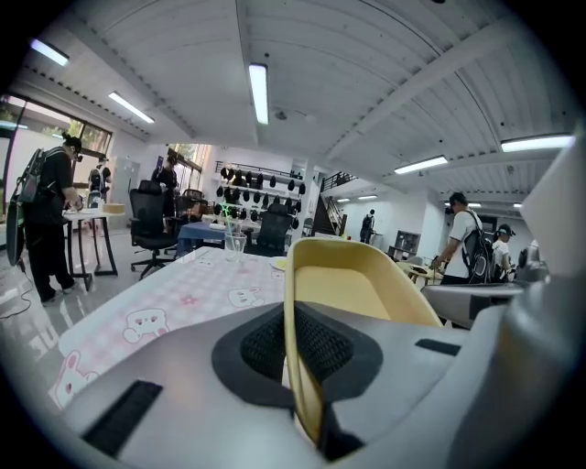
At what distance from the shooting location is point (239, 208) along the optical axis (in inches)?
121.19

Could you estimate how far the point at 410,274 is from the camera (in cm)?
134.9

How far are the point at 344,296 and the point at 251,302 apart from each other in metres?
0.235

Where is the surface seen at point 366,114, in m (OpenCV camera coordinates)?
(1.252, -2.041, 1.719)

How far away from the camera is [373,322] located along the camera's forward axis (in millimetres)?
65

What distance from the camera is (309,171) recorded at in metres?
3.723

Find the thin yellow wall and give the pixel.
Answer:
[302, 367]

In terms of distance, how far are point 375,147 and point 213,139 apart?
420.5 cm

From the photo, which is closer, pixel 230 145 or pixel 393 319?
pixel 393 319

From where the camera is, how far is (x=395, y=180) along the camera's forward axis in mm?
3725

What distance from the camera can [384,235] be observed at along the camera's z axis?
4839mm

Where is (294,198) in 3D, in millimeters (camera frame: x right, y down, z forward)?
(49, -882, 3250)

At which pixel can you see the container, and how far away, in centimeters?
(362,285), 14.0 centimeters

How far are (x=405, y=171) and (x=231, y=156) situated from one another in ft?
20.928

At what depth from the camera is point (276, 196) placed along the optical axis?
309.7cm

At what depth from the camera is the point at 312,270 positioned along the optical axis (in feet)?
0.497

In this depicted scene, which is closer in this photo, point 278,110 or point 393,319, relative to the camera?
point 393,319

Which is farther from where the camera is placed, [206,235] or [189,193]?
[189,193]

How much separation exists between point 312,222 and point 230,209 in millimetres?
3466
